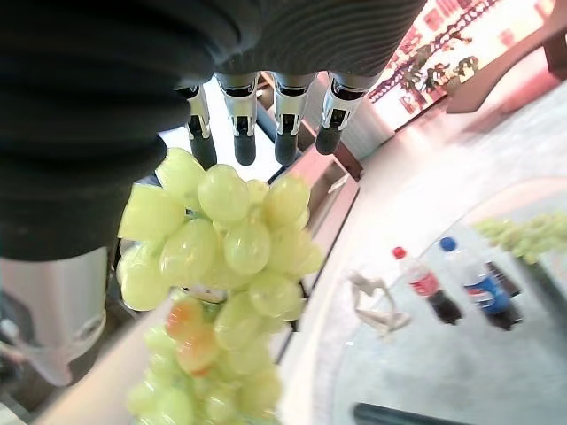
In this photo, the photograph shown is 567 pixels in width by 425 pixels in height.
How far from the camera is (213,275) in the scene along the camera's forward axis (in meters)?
0.132

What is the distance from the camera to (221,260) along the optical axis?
0.129 meters

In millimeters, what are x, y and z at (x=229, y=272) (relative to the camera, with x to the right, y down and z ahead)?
(-19, 22, 133)

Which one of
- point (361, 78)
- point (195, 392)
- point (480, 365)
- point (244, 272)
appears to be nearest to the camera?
point (361, 78)

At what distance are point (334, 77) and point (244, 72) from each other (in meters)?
0.037

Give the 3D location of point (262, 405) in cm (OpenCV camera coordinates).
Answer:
(-0.4, 9.6, 15.0)

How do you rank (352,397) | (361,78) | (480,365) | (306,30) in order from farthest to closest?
1. (352,397)
2. (480,365)
3. (361,78)
4. (306,30)

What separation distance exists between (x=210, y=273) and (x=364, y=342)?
79.7 centimetres

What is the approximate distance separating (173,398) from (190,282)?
2.87 inches

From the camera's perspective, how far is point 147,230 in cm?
12.4

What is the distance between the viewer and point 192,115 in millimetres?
129

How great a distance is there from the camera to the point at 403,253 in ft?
2.054

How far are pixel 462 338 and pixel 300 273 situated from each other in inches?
25.33

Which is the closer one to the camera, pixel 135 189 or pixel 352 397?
pixel 135 189

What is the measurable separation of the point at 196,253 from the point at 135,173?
72 millimetres

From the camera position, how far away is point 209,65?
6.3 cm

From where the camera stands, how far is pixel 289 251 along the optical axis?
13.8 cm

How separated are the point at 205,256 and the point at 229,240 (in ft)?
0.043

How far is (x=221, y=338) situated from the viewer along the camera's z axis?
14.4cm

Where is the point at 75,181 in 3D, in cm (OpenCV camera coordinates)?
(-3.2, -0.8, 4.6)

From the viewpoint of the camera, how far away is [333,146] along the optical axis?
0.593ft

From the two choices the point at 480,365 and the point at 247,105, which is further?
the point at 480,365

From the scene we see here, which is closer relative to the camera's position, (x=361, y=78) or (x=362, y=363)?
(x=361, y=78)
